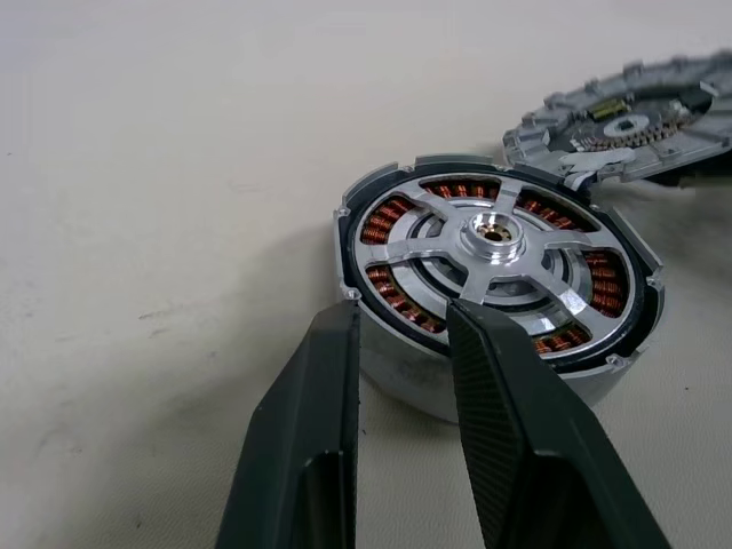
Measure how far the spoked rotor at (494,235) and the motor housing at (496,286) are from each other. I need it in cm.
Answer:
1.5 cm
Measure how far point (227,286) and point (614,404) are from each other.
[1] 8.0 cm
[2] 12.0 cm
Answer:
2
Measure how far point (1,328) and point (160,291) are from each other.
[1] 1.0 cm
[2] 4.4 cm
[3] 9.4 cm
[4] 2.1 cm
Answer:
2
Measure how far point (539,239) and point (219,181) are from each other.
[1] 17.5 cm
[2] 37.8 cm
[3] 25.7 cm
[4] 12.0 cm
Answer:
4
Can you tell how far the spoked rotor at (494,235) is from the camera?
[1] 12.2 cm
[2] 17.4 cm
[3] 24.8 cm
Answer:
1
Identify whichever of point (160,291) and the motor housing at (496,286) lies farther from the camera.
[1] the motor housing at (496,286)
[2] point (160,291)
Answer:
2
